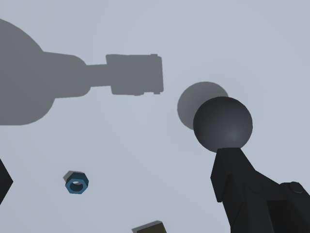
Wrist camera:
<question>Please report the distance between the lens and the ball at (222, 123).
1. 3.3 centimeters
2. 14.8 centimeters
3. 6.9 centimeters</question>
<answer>2. 14.8 centimeters</answer>
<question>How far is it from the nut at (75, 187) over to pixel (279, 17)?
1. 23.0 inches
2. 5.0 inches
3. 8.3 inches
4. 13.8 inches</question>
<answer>3. 8.3 inches</answer>
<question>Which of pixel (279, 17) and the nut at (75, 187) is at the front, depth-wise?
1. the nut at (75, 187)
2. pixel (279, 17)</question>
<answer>2. pixel (279, 17)</answer>
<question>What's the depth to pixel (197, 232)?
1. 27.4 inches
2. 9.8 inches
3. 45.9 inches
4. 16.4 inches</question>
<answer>2. 9.8 inches</answer>
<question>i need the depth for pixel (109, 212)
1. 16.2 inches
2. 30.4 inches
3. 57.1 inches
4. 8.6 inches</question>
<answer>4. 8.6 inches</answer>
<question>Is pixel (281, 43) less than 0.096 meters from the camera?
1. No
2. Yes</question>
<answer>1. No</answer>
